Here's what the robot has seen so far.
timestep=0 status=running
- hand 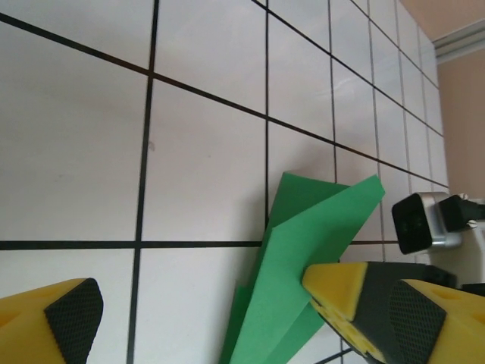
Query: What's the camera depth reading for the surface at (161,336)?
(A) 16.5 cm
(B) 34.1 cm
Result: A
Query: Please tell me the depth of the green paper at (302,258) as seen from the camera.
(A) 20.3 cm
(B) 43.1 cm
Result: A
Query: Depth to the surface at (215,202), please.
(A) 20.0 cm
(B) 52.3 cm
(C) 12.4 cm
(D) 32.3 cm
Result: A
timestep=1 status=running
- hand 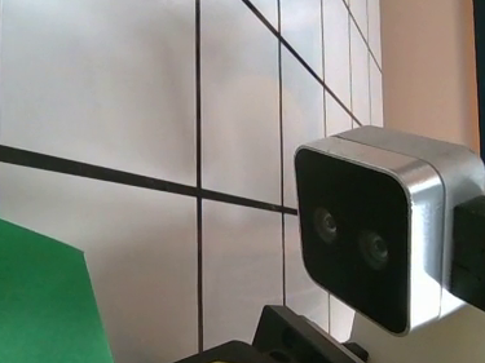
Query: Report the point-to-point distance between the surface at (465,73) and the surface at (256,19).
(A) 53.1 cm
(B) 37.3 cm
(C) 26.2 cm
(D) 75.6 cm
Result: A
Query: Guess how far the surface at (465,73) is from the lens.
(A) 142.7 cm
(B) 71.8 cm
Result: B
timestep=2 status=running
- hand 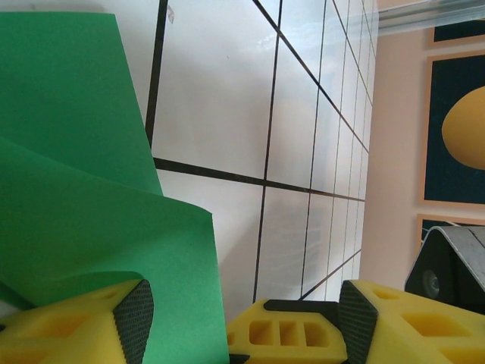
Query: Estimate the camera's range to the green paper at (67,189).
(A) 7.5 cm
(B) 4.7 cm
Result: A
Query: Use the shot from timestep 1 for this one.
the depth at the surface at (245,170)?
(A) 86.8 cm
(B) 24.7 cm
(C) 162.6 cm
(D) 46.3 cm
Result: B
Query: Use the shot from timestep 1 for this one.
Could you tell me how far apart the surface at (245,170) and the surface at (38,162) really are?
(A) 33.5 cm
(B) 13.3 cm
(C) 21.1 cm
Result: B
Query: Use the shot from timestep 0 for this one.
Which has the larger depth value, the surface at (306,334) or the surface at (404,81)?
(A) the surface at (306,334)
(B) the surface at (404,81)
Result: B
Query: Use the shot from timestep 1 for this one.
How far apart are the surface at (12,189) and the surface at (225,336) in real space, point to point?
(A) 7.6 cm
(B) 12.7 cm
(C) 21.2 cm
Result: B
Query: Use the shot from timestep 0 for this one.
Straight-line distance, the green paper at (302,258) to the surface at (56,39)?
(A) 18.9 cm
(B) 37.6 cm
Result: A
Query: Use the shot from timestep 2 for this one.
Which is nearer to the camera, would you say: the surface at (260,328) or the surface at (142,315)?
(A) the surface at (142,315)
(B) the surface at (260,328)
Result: A
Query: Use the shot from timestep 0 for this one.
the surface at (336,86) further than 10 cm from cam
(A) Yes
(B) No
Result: A
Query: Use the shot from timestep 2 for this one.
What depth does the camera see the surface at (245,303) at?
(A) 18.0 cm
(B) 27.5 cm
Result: A
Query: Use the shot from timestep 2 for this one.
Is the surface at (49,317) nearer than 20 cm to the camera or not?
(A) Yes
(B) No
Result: A
